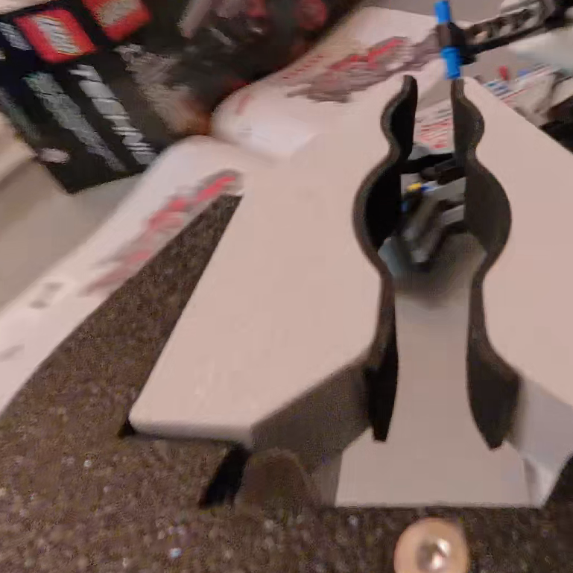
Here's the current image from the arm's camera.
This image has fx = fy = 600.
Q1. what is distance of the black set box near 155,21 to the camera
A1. 394 millimetres

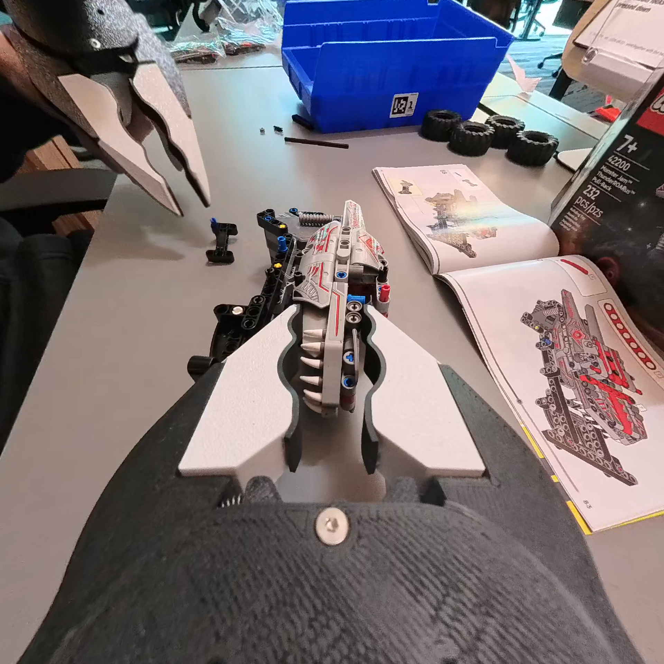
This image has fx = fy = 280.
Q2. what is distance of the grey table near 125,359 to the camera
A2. 194 millimetres

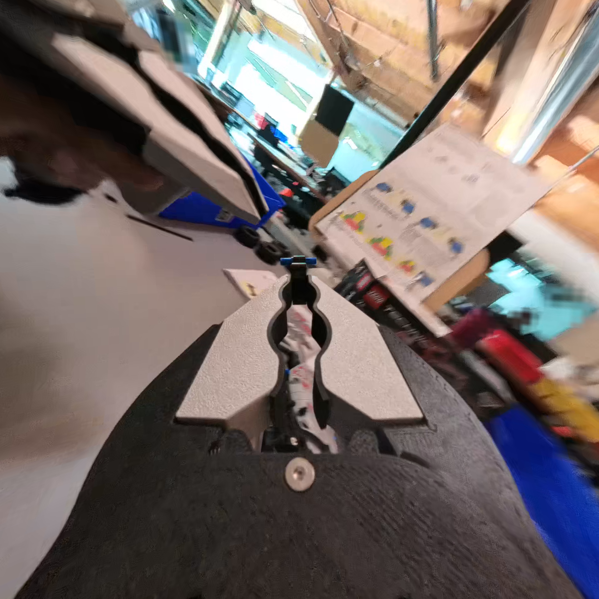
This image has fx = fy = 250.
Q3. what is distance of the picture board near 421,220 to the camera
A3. 547 millimetres

